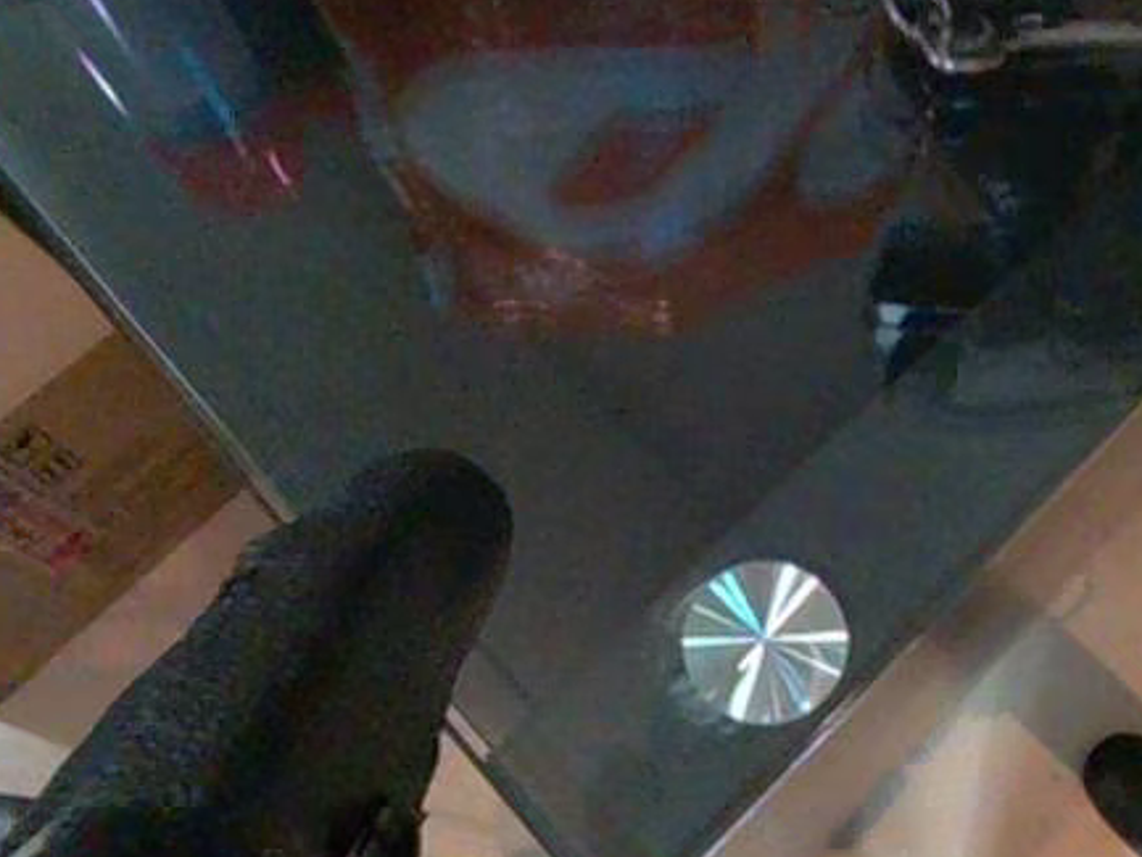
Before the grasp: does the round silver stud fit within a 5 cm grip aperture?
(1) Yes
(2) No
1
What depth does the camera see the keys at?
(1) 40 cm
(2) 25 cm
2
